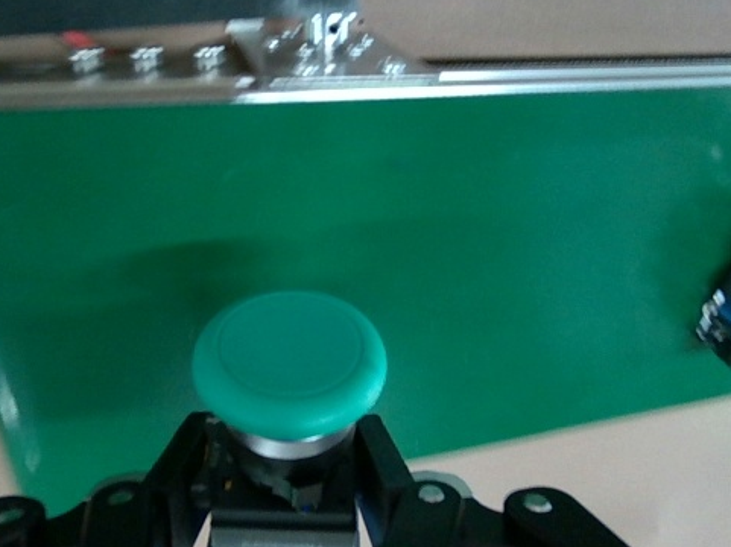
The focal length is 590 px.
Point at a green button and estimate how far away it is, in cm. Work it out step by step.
Location: (291, 365)
Endpoints: (193, 366), (385, 366)
Size in pixels = 385 − 193 = 192 px
Actual size ≈ 4.2 cm
Distance = focal length × actual size ÷ size in pixels = 590 × 4.2 ÷ 192 = 12.9 cm
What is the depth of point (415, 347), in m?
0.201
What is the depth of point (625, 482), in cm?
42.5
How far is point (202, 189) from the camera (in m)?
0.155
